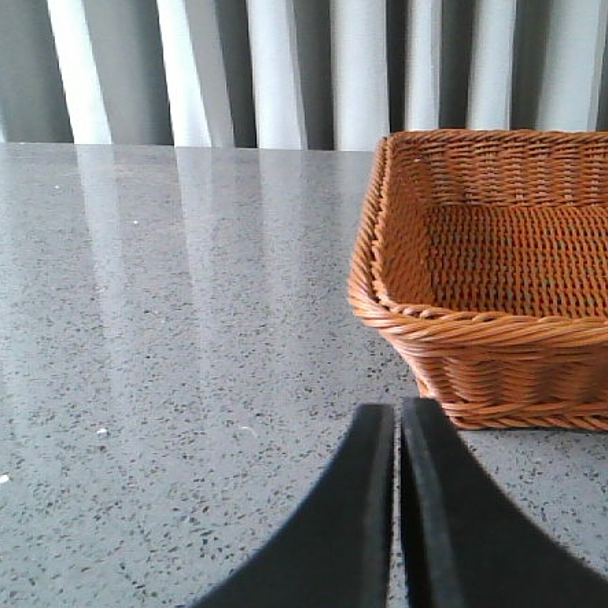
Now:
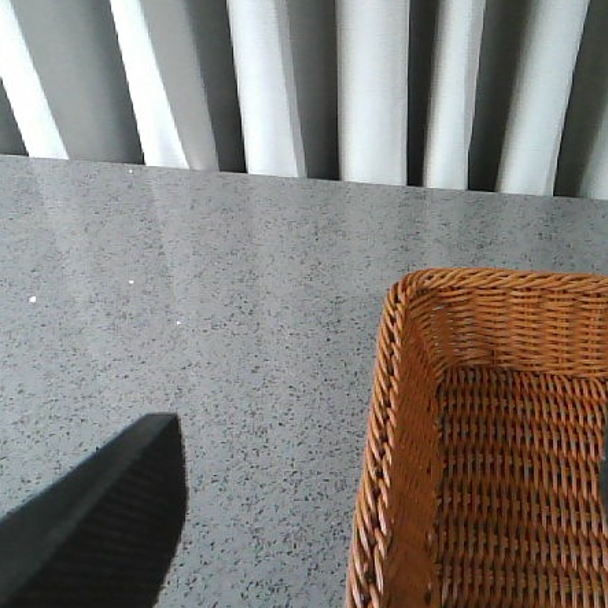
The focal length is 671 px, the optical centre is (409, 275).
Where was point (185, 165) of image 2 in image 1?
[209, 143]
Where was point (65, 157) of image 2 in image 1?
[108, 141]
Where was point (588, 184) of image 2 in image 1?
hidden
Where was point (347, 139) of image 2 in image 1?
[340, 114]
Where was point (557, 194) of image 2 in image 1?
hidden
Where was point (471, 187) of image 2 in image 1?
hidden
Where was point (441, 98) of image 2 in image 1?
[414, 70]
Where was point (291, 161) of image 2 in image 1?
[296, 134]
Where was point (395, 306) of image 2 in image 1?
[385, 143]
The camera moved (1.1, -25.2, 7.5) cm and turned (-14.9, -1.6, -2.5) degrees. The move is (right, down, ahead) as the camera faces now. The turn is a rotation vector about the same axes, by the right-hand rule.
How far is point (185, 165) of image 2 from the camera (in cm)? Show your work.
Same point in image 1: (209, 143)
Lens distortion: small
Without the rotation = (209, 143) rotated by (14.9, 1.6, 2.5) degrees = (222, -60)
Parallax in y = -60 - 165 = -225 px
Pixels from centre = -60 - 275 = -335 px
Depth = (focal length × move down - pixels from centre × move ahead) / parallax = (671 × (-25.2) - (-335) × 7.5) / (-225) = (-16909.2 - (-2512.5)) / (-225) = -14396.7 / (-225) = 64.0 cm
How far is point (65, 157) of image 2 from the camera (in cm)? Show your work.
Same point in image 1: (108, 141)
Lens distortion: small
Without the rotation = (108, 141) rotated by (14.9, 1.6, 2.5) degrees = (114, -66)
Parallax in y = -66 - 157 = -223 px
Pixels from centre = -66 - 275 = -341 px
Depth = (focal length × move down - pixels from centre × move ahead) / parallax = (671 × (-25.2) - (-341) × 7.5) / (-223) = (-16909.2 - (-2557.5)) / (-223) = -14351.7 / (-223) = 64.4 cm
